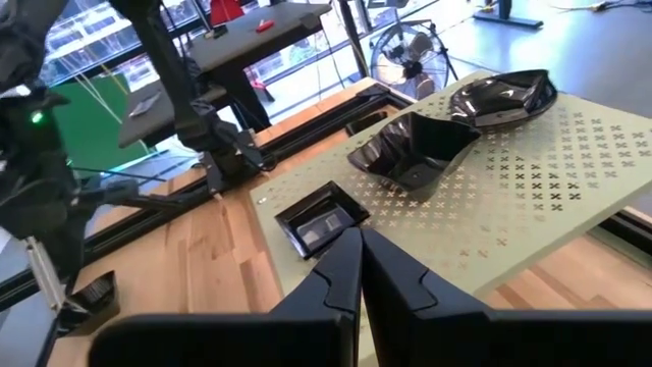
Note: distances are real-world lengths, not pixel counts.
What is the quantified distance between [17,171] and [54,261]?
0.352 m

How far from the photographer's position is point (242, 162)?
69.1 cm

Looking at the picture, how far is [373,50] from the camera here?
214.2 centimetres

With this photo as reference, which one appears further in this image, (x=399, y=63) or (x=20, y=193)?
(x=399, y=63)

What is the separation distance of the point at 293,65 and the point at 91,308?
132.91 inches

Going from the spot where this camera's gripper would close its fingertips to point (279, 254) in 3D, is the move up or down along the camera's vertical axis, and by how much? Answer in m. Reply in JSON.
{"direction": "down", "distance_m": 0.042}

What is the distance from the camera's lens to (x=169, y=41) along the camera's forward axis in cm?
55.3

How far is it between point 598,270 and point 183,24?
3.820 metres

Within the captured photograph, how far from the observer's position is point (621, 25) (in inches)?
90.80

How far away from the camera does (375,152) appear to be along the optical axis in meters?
0.314

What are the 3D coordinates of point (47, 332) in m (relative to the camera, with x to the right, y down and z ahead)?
(-0.475, 0.247, 0.543)

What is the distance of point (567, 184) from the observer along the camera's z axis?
0.241 meters

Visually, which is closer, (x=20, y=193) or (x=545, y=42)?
(x=20, y=193)

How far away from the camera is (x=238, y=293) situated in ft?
1.549

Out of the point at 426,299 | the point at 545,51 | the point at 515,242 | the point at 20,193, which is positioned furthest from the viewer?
the point at 545,51

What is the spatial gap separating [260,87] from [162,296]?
3.289m

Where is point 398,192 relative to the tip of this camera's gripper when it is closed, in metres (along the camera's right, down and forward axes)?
(0.048, -0.012, 0.186)

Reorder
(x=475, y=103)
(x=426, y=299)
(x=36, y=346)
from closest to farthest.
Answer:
(x=426, y=299) → (x=475, y=103) → (x=36, y=346)

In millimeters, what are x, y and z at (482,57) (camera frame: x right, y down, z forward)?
(1211, -1027, 2657)

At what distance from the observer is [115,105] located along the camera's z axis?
2.916 metres

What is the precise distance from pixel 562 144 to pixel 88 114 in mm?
3592

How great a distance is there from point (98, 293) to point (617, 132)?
688mm

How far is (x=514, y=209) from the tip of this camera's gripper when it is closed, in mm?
180

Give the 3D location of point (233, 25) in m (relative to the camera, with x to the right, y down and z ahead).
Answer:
(-0.397, -0.634, 1.313)

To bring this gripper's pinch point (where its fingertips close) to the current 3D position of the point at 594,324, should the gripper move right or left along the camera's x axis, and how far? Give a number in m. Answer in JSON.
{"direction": "right", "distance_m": 0.017}

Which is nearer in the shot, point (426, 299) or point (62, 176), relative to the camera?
point (426, 299)

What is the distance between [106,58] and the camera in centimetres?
287.0
